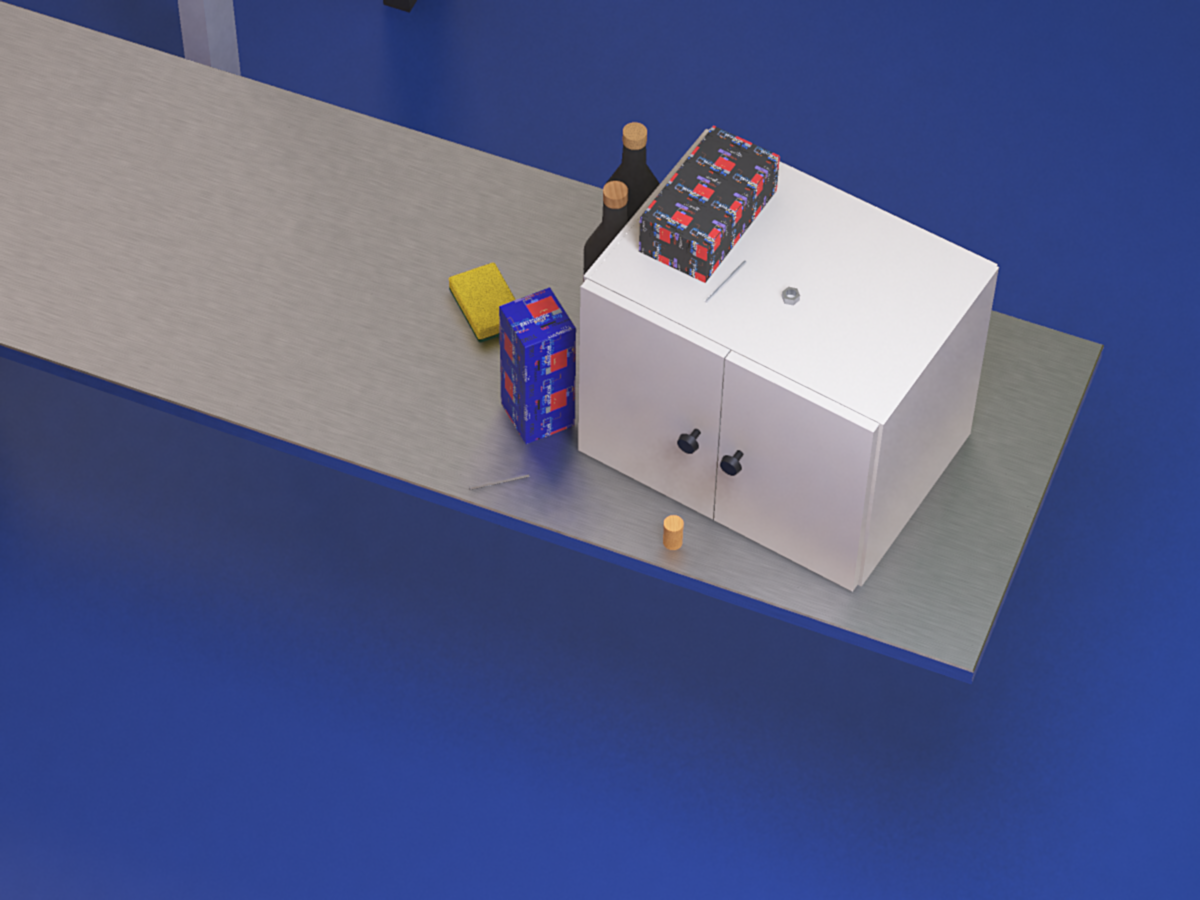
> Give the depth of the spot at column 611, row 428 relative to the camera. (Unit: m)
Approx. 4.09 m
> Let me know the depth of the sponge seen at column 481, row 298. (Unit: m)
Approx. 4.29 m
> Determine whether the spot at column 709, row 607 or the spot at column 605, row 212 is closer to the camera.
The spot at column 605, row 212
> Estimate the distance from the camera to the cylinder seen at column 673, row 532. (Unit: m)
Approx. 4.06 m
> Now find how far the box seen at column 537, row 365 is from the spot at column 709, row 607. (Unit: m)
Approx. 0.92 m
